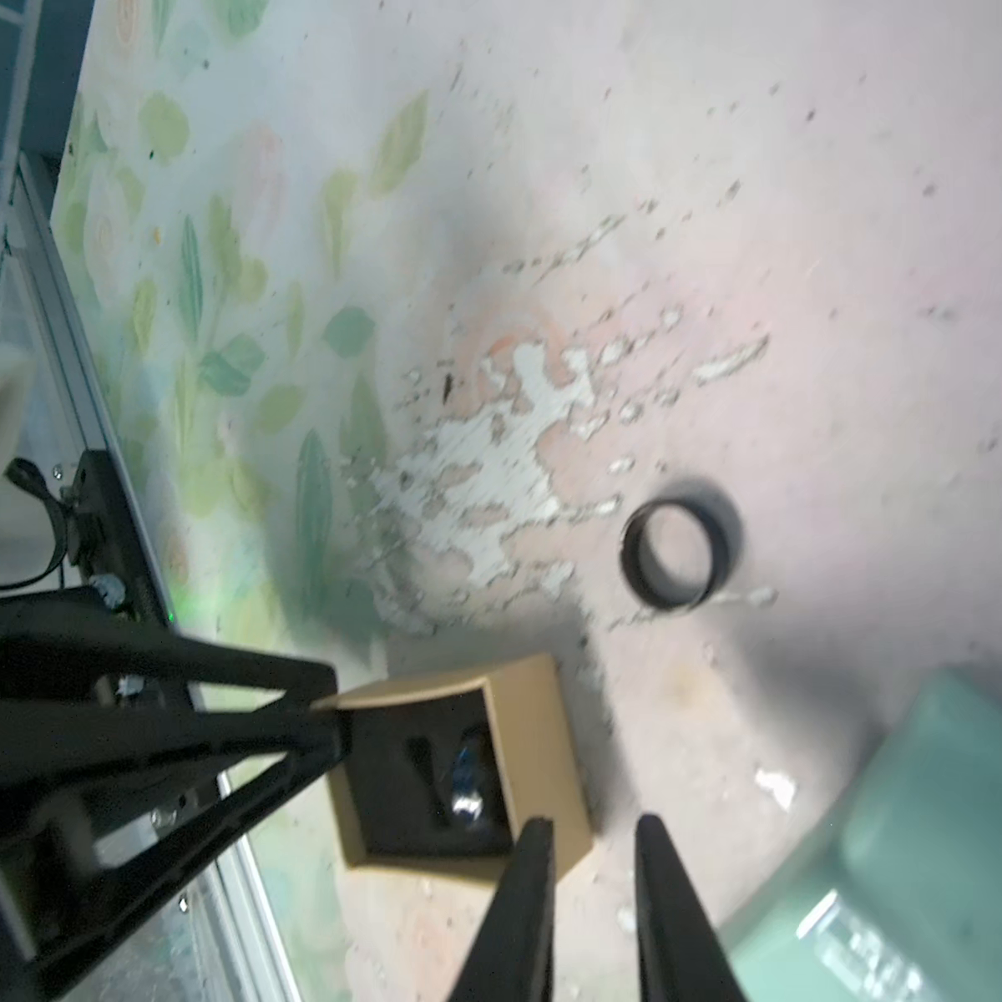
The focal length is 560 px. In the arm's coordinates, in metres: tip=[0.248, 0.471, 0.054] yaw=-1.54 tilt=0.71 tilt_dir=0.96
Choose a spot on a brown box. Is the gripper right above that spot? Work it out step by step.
Brown box: pixel (518, 686)
Going straight down, the gripper lands at: (681, 749)
Error right in the image ~ -0.035 m
Error up in the image ~ 0.010 m
Image right, in the arm's axes = (cos(yaw), sin(yaw)) = (cos(-1.54), sin(-1.54)) = (0.031, -1.000)
Image up, in the arm's axes = (-sin(yaw), cos(yaw)) = (1.000, 0.031)
Move = error right * image right + error up * image up = -0.035 * (0.031, -1.000) + 0.010 * (1.000, 0.031) = (0.009, 0.035) m
Goal = tip + move = (0.248, 0.471) + (0.009, 0.035) = (0.257, 0.506) m
Length of the move = sqrt(0.009**2 + 0.035**2) = 0.036 m
Lined up (within 0.02 m)? 0.036 >= 0.02, so no
